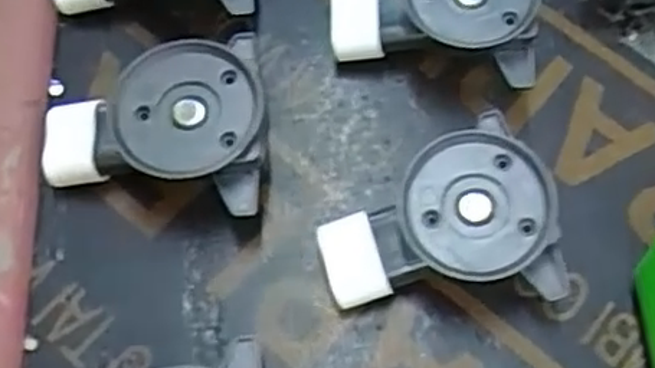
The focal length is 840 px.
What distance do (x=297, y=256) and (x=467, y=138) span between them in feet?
0.205

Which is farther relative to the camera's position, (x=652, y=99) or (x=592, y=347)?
(x=652, y=99)

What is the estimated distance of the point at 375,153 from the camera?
0.885 ft

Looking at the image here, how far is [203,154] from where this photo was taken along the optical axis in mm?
244

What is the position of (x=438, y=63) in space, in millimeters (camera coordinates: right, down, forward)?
(37, -41, 282)

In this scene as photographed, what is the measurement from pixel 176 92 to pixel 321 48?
0.186 ft

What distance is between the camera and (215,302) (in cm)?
25.6

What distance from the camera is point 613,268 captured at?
254mm

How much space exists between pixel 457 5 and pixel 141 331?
0.136m

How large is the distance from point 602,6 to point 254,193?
139 millimetres

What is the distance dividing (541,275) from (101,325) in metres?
0.127

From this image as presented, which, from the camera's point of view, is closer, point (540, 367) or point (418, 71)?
point (540, 367)

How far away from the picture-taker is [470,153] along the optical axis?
9.48 inches

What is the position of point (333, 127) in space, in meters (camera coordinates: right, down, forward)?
(0.002, -0.018, 0.272)

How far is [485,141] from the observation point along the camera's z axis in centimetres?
24.1

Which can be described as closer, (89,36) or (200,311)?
(200,311)

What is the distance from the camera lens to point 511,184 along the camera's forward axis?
0.237m

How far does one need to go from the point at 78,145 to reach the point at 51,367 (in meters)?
0.063

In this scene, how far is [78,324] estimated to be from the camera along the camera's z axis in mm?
255

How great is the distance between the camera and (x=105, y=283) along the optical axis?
0.260 meters

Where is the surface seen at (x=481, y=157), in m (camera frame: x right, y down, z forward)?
(0.044, -0.008, 0.240)
